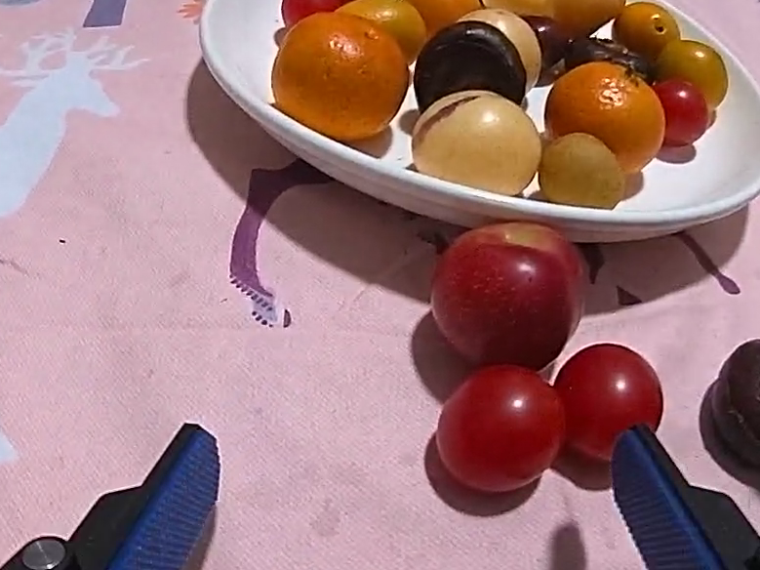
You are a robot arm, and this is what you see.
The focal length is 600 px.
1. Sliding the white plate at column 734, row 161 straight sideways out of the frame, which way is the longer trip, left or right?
left
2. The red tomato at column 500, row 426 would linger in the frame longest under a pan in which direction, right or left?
right
